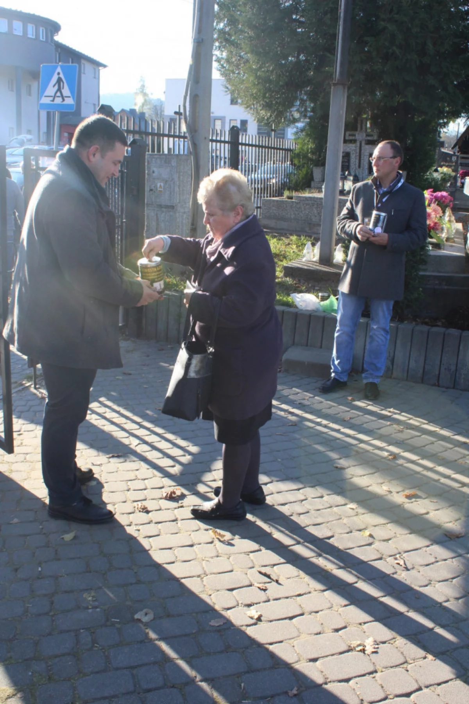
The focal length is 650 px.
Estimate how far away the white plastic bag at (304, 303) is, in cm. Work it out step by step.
Edge pixels: (290, 295), (321, 309)
Actual size ≈ 35.7 cm
Size in pixels = √((321 - 290)² + (309 - 295)²) = 34 px
Depth = focal length × actual size / size in pixels = 650 × 35.7 / 34 = 682.5 cm
